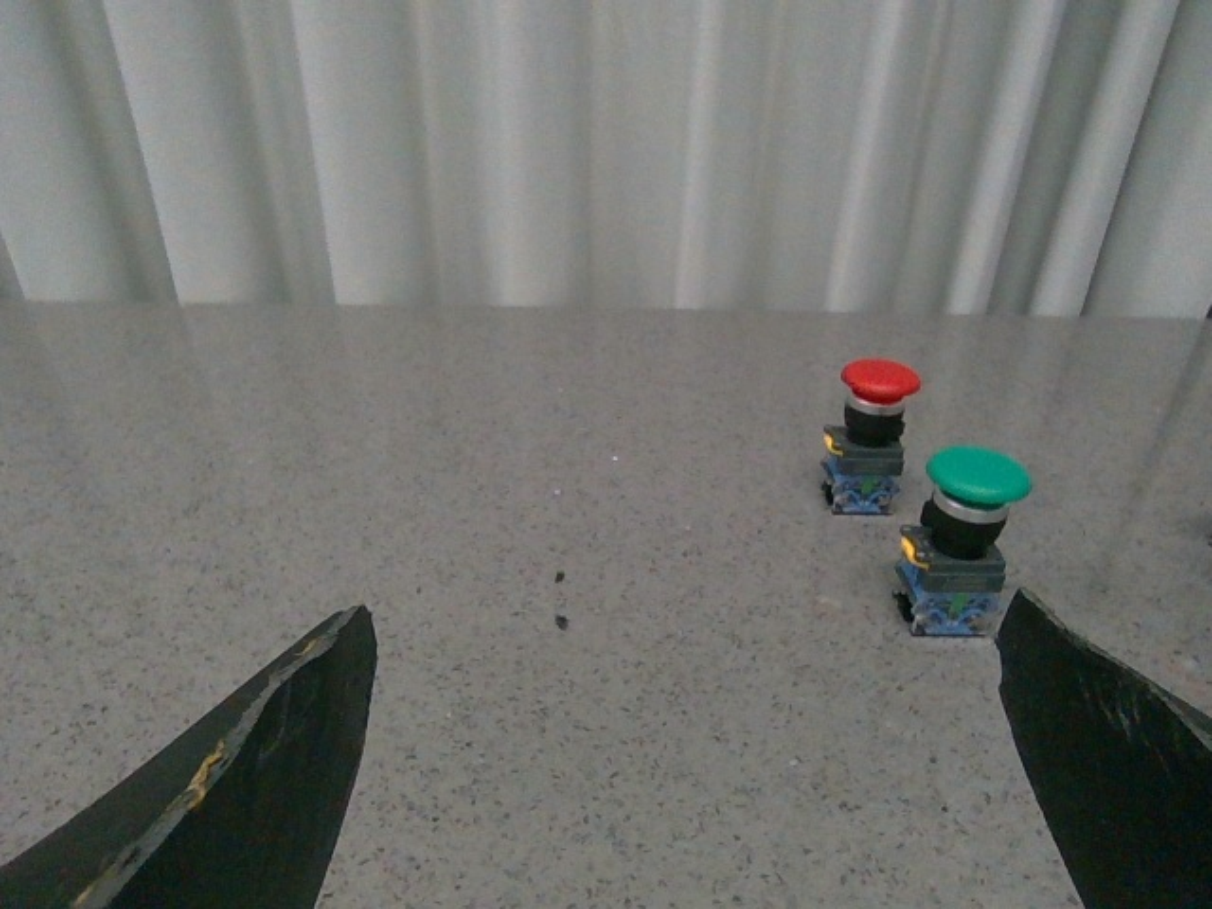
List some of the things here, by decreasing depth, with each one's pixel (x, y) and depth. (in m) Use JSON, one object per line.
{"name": "red push button", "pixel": [873, 381], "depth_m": 0.372}
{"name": "green push button", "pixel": [978, 478], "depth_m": 0.292}

